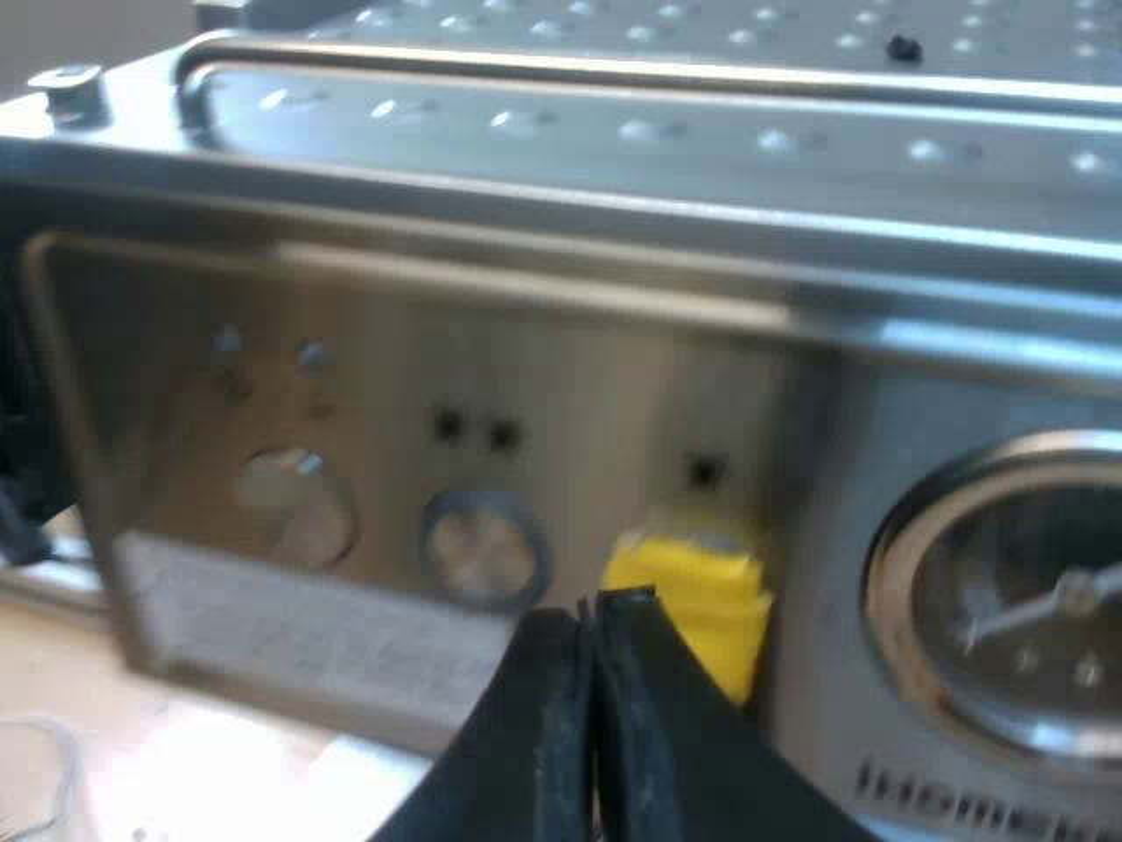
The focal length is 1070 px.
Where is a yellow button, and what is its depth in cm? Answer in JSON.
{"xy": [693, 588], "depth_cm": 13.4}
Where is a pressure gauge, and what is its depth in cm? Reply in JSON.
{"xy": [1017, 606], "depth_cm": 12.7}
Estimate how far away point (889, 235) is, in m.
0.111
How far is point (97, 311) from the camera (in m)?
0.151
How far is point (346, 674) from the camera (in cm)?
17.0
